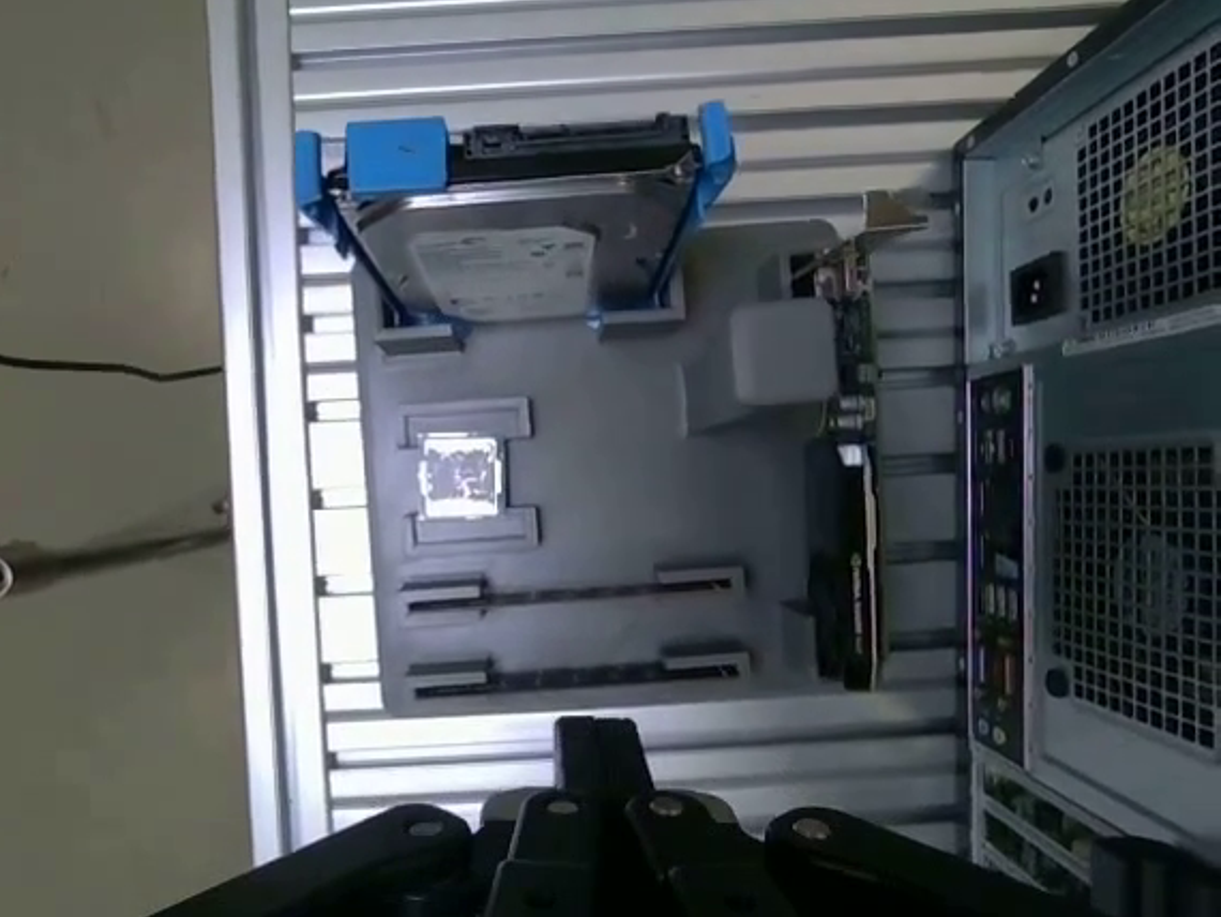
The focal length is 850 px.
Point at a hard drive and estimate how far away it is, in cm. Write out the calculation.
Location: (485, 223)
Edges: (330, 231), (703, 212)
Apparent span = √((703 - 330)² + (231 - 212)²) = 373 px
Physical span ≈ 11.0 cm
Depth = focal length · physical span / apparent span = 850 · 11.0 / 373 = 25.1 cm
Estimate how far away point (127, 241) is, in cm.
116.8
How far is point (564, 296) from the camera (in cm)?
33.3
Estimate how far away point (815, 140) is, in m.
0.379
